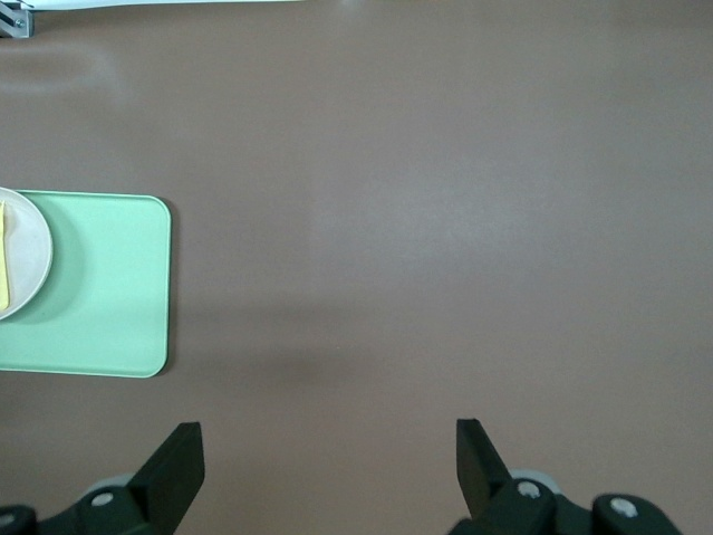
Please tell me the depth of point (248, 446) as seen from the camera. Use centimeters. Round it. 64 cm.
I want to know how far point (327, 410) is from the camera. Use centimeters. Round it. That's 63 cm.
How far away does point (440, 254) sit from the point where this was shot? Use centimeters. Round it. It's about 62 cm away.
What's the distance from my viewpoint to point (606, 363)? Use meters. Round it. Approximately 0.62 m.
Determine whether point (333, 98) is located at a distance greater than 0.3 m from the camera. yes
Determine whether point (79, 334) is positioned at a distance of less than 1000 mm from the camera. yes
